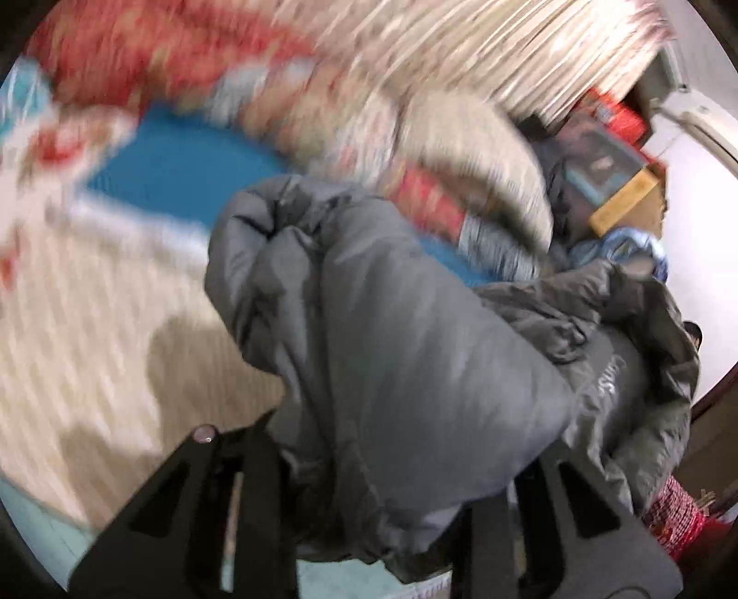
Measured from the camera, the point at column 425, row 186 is 65.2cm away.
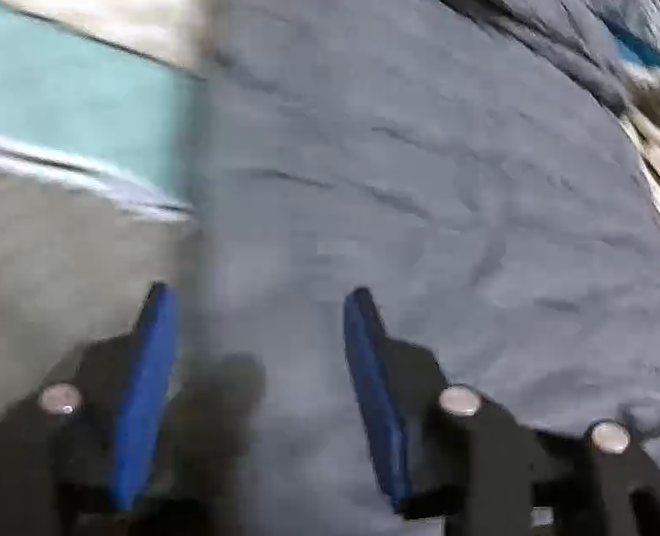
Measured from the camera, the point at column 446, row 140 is 29.7cm away.
